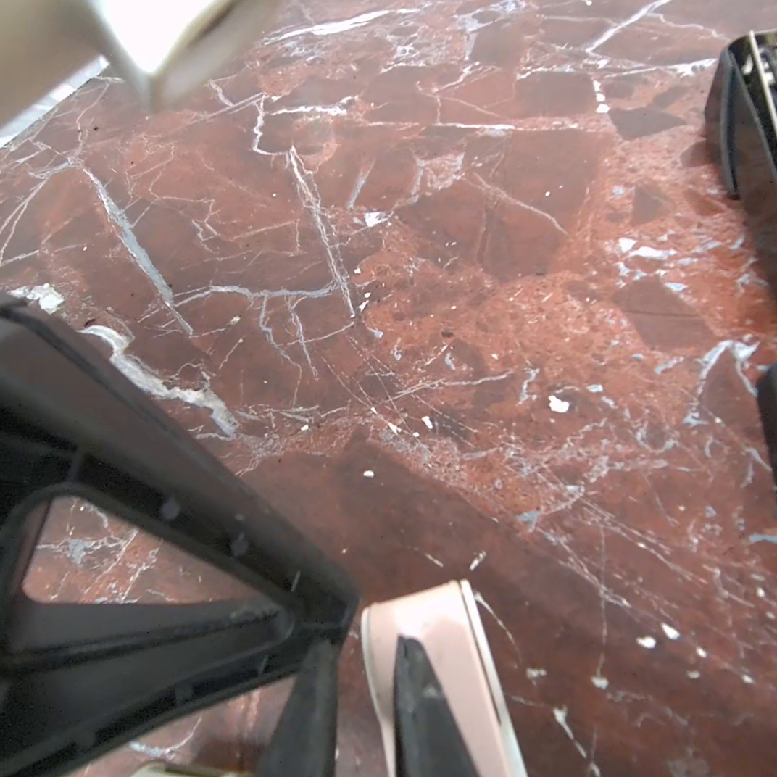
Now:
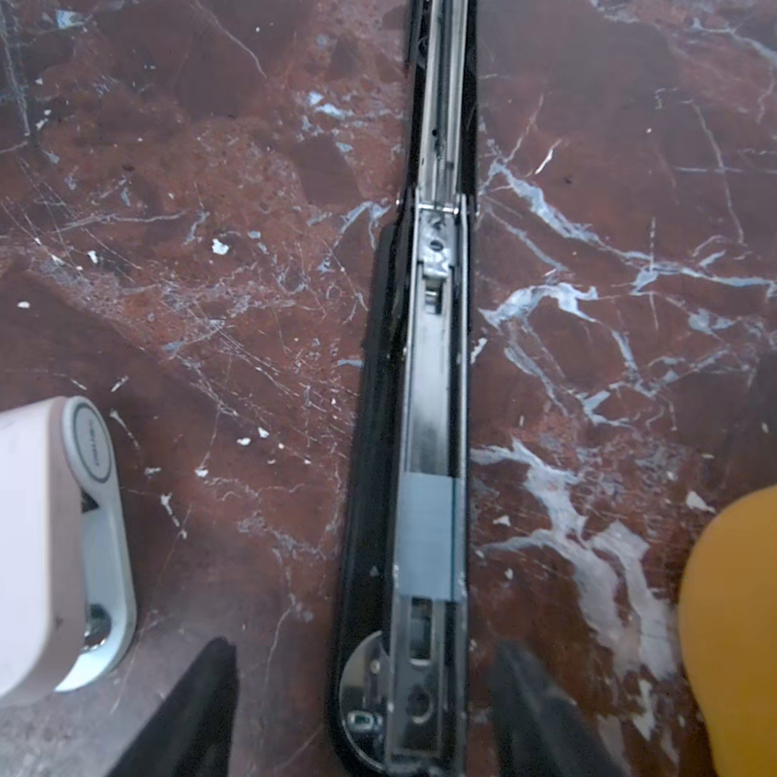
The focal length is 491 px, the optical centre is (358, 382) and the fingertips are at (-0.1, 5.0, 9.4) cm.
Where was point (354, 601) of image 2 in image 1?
out of view
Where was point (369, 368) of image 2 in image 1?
out of view
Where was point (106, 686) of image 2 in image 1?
out of view
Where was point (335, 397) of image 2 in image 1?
[762, 586]
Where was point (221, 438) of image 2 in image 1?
[615, 635]
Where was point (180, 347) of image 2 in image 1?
[538, 518]
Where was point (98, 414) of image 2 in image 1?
[476, 598]
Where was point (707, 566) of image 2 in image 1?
out of view
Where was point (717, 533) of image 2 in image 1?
out of view
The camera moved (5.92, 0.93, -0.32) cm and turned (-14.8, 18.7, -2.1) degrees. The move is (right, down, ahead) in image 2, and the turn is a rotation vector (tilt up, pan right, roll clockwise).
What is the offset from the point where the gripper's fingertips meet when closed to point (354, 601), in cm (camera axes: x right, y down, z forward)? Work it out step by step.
Match in image 1: out of view, so can't triangulate
Estimated depth ≈ 12.7 cm
Right of the camera ≈ -0.1 cm
Down from the camera ≈ 5.3 cm
Offset = (right, down, depth) - fingertips = (-0.1, 5.3, 12.7) - (-0.1, 5.0, 9.4) = (0.0, 0.3, 3.3) cm
If I closed now, would that point be between the fingertips? no
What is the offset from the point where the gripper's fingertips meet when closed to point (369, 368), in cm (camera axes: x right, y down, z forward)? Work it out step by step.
Match in image 1: out of view, so can't triangulate
Estimated depth ≈ 15.2 cm
Right of the camera = (x - centre x) · depth / focal length = (369 - 358) · 15.2 / 491 = 0.3 cm
Down from the camera = (y - centre y) · depth / focal length = (368 - 382) · 15.2 / 491 = -0.4 cm
Offset = (right, down, depth) - fingertips = (0.3, -0.4, 15.2) - (-0.1, 5.0, 9.4) = (0.4, -5.4, 5.8) cm
If I closed now, would that point be between the fingertips? no
